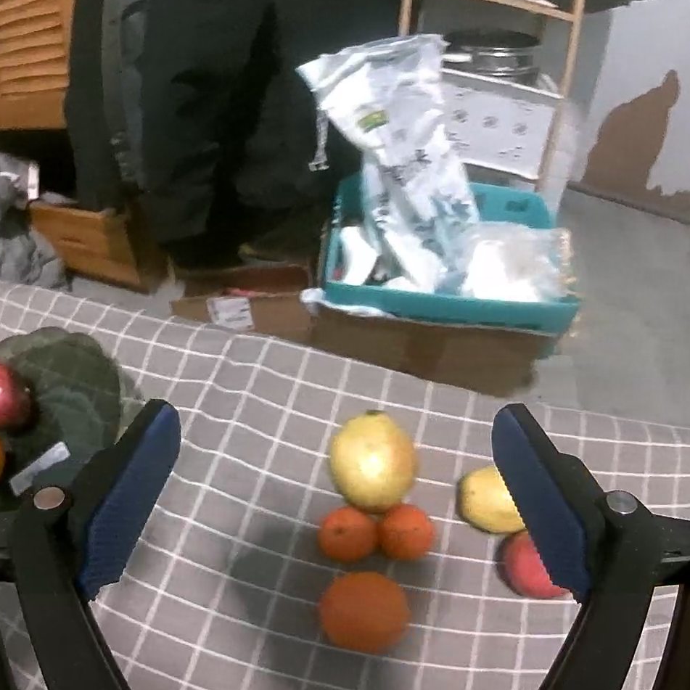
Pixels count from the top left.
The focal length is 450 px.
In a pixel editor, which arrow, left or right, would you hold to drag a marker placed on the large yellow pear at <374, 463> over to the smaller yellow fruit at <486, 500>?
Right
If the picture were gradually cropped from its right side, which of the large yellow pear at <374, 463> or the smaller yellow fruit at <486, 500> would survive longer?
The large yellow pear
